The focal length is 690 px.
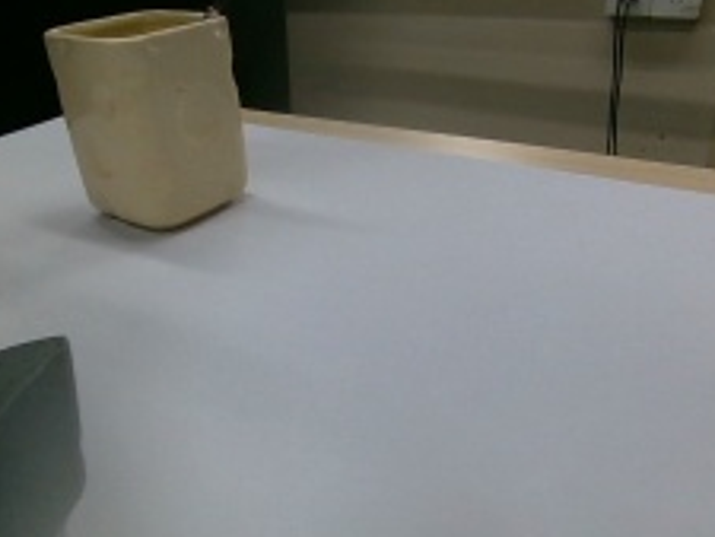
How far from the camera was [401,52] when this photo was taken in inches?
65.02

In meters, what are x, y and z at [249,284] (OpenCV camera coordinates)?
(-0.053, 0.008, 0.342)

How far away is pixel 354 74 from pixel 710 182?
53.54 inches

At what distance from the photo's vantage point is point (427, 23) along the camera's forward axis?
5.216 ft

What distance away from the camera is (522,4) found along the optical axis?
1.467 metres

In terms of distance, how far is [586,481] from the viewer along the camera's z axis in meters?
0.215

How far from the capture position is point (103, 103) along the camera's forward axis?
0.367 metres

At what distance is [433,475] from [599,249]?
180 mm

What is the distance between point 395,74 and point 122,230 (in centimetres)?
136.5

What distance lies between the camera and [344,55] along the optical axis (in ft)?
5.682

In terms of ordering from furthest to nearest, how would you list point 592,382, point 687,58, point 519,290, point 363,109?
point 363,109 → point 687,58 → point 519,290 → point 592,382

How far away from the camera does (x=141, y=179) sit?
1.258 ft

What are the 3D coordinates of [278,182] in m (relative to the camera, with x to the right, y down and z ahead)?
(-0.053, -0.057, 0.466)

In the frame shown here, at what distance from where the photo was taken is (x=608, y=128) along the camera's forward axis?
4.838 feet

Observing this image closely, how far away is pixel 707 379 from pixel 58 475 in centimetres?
24.1

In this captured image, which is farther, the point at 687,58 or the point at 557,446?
the point at 687,58

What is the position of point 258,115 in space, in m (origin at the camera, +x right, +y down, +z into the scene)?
(-0.097, -0.149, 0.689)

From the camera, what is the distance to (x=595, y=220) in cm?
38.2

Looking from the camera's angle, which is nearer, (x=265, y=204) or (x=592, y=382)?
(x=592, y=382)

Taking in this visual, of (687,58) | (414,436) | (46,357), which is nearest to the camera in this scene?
(46,357)

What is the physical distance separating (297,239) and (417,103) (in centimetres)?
136.8

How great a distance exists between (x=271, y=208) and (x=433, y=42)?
1285mm
